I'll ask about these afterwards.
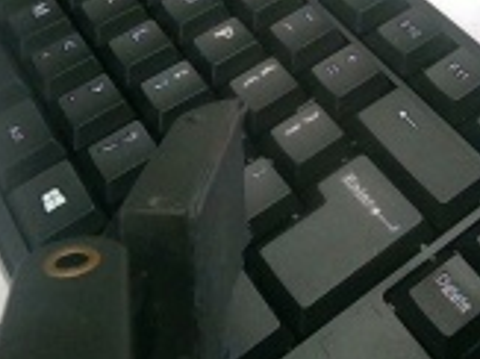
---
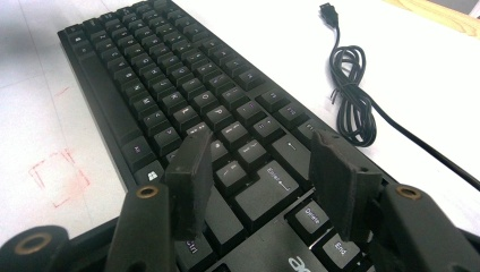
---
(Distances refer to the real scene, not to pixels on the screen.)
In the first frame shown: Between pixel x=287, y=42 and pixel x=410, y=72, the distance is 1.3in.
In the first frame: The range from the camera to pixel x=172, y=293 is 3.1in.
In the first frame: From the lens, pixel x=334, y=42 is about 6.6in away.
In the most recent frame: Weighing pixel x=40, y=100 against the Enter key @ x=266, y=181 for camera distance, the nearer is the Enter key @ x=266, y=181.
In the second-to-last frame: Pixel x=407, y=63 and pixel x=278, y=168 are 1.7in apart.
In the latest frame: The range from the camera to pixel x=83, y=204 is 6.1in.
